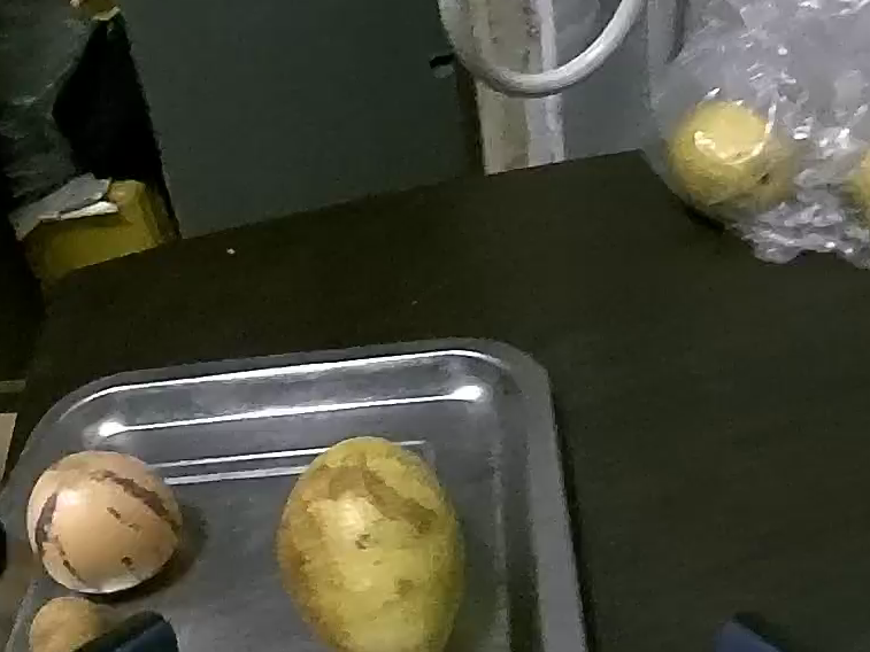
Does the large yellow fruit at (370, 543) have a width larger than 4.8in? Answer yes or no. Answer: no
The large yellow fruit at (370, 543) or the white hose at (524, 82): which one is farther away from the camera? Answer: the white hose
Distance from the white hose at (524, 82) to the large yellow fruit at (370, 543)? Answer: 0.492m
